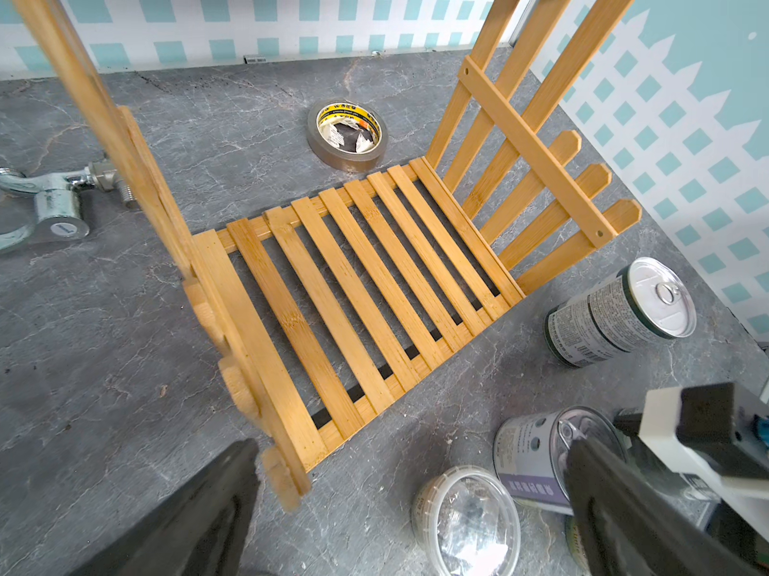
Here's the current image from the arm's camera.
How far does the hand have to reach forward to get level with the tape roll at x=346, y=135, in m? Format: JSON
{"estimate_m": 0.385}
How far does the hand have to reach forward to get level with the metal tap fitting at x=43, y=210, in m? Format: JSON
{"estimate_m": 0.182}
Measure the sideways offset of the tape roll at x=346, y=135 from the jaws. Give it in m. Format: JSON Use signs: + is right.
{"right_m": -0.079}
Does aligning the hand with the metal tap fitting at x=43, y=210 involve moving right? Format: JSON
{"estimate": false}
